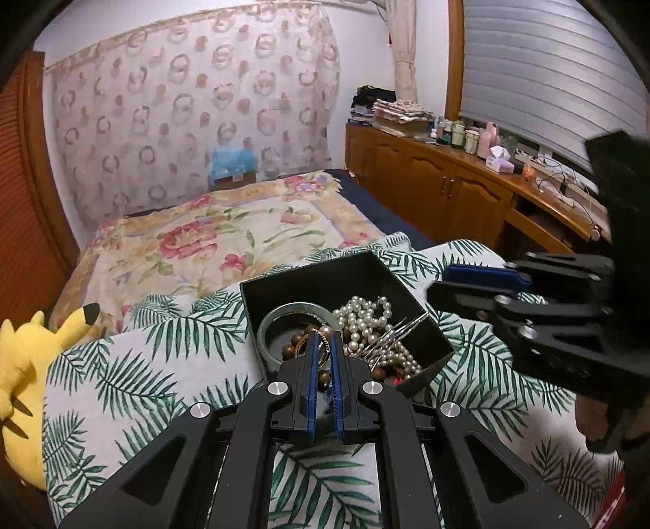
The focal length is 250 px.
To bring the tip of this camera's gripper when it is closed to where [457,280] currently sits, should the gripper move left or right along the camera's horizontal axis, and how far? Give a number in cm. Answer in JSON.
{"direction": "right", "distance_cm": 8.6}

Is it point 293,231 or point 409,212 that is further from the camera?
point 409,212

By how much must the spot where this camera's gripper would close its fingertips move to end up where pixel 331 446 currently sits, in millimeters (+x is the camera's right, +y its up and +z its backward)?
(5, -91, -26)

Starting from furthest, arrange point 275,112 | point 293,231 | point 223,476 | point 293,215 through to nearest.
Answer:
point 275,112 → point 293,215 → point 293,231 → point 223,476

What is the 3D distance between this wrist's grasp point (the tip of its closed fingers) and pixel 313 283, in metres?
0.103

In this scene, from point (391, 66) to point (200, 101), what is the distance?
5.171 feet

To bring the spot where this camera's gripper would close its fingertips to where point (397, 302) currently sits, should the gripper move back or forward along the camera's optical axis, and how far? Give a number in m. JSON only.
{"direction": "forward", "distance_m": 0.083}

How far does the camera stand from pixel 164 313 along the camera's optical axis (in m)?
0.489

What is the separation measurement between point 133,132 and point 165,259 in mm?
1285

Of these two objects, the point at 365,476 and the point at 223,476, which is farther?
the point at 365,476

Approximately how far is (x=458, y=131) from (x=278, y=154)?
1.354 meters

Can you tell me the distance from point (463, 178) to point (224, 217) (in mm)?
1192

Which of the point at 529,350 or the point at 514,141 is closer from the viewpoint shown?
the point at 529,350

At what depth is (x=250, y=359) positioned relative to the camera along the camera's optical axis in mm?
211

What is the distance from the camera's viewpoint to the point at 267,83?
4.588 feet

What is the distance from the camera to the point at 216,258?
783 mm

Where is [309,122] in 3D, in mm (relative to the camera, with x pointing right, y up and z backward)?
(-124, 1218, -1708)

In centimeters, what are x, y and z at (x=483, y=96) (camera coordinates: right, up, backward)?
(106.8, 121.5, -109.2)

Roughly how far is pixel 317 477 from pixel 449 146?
1728mm

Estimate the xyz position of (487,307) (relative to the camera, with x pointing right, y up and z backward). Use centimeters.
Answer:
(8.3, -1.5, -10.7)

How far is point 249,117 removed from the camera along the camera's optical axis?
60.44 inches

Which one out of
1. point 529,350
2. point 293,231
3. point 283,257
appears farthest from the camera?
point 293,231

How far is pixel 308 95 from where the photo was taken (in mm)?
1553

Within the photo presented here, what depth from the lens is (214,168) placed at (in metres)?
1.624

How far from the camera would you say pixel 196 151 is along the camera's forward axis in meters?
1.509

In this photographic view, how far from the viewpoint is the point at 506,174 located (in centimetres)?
94.7

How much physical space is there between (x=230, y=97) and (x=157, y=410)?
6.354ft
